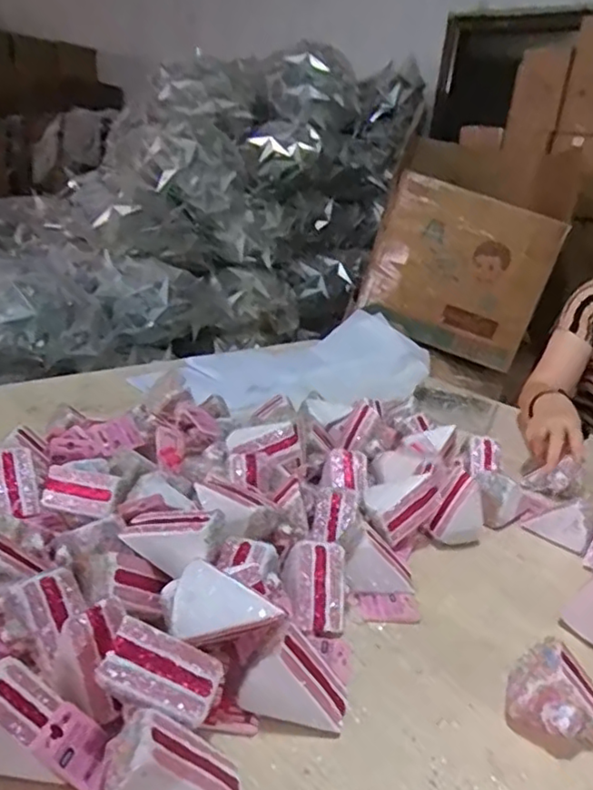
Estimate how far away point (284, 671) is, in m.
0.500
